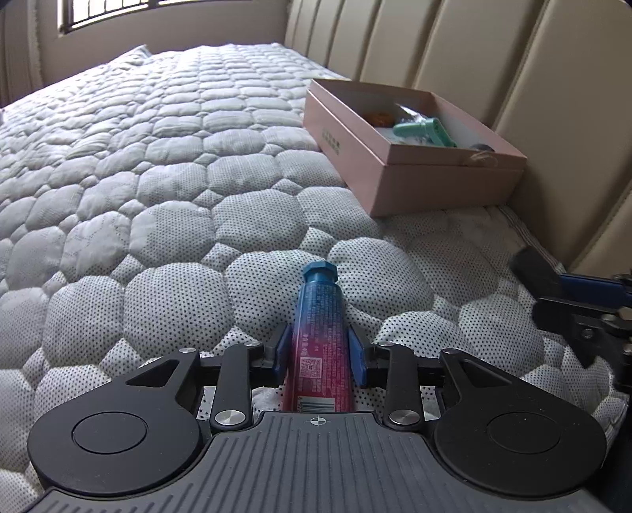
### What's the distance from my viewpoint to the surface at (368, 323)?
Roughly 16.5 cm

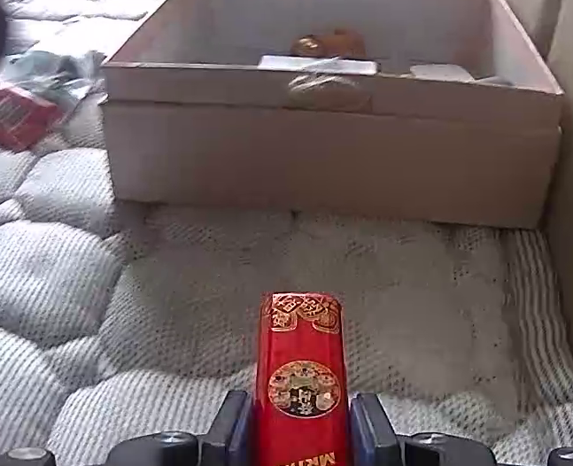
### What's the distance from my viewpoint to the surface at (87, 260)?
Roughly 26.8 cm

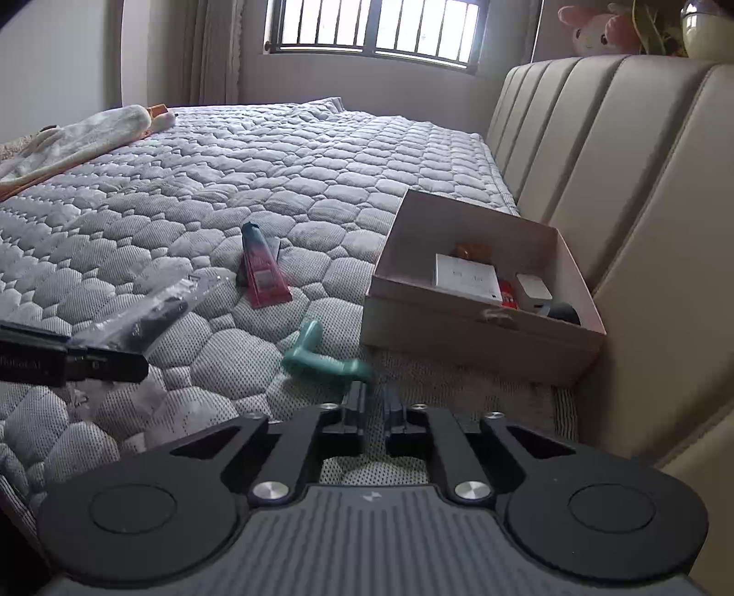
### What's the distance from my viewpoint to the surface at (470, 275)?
Roughly 33.6 cm

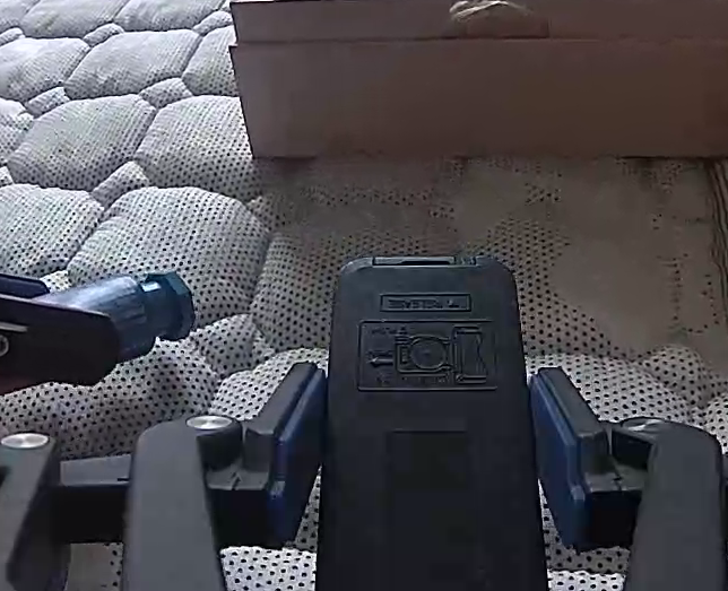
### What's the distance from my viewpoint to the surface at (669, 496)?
Roughly 7.7 cm

